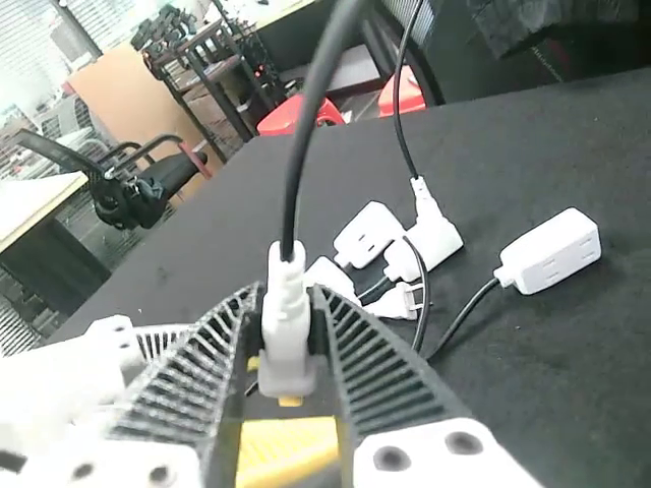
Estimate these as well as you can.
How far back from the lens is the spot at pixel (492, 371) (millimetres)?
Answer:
247 millimetres, roughly.
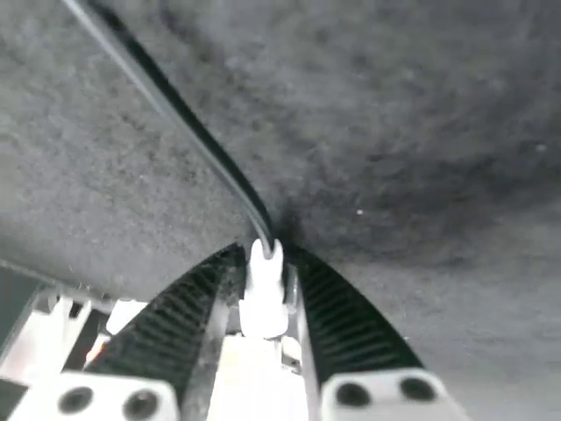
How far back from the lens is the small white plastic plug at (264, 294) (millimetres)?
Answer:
118 millimetres, roughly.
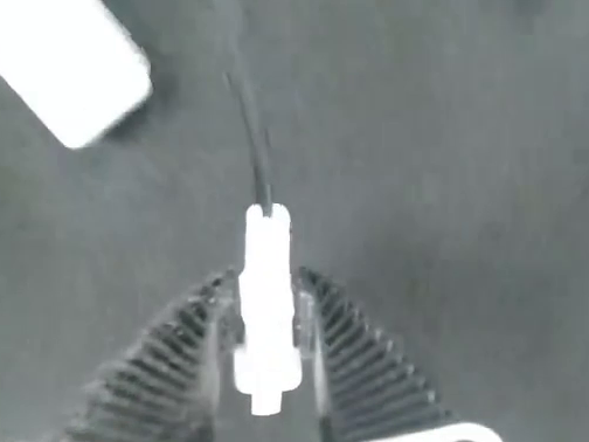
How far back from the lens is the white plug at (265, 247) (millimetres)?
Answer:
125 millimetres, roughly.
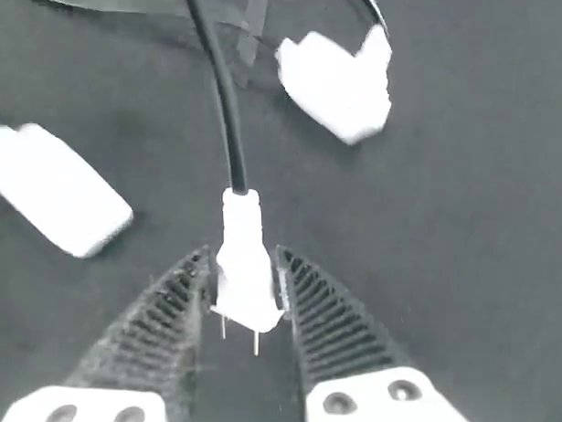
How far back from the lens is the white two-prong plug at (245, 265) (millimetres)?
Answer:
121 millimetres, roughly.
